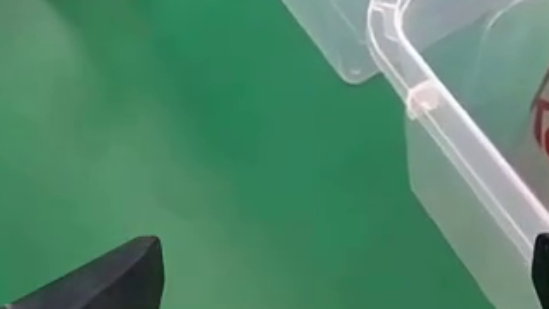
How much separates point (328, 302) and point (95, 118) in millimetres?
200

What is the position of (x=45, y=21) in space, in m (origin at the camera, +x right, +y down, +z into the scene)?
(-0.171, -0.100, 0.436)

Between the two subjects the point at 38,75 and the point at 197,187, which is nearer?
the point at 197,187

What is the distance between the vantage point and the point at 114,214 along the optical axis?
349 mm

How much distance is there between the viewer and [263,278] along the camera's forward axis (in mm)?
315

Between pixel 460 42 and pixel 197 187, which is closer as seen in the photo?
pixel 460 42

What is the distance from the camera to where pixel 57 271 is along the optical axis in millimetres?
337

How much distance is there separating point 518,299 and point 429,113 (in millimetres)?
138

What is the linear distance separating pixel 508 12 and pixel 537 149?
6.3 cm

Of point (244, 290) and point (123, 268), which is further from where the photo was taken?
point (244, 290)

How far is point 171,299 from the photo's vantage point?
1.042ft

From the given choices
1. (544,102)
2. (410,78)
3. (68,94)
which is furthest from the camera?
(68,94)

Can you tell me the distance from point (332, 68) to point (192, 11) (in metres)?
0.116

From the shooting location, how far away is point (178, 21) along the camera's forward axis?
0.415m

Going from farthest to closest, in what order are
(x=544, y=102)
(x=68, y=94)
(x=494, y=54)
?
(x=68, y=94), (x=494, y=54), (x=544, y=102)

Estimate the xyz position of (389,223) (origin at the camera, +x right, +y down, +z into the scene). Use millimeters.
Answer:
(66, 40, 318)

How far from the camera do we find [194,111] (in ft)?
1.231

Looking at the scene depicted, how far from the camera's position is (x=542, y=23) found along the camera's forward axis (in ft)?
0.873

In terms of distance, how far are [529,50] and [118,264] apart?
25.0 cm

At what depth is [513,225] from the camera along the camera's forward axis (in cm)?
16.6

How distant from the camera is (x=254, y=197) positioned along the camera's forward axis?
339 mm

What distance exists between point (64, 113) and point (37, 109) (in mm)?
21

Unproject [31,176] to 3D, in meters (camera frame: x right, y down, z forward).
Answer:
(-0.156, 0.015, 0.372)
